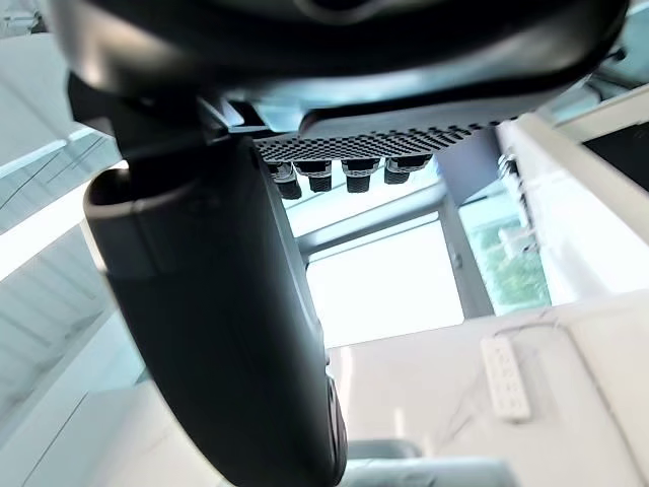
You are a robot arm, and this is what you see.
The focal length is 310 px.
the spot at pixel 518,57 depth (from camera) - 0.045 metres
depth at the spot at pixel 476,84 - 0.048 metres
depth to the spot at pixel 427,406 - 0.696 metres
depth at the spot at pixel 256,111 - 0.055 metres
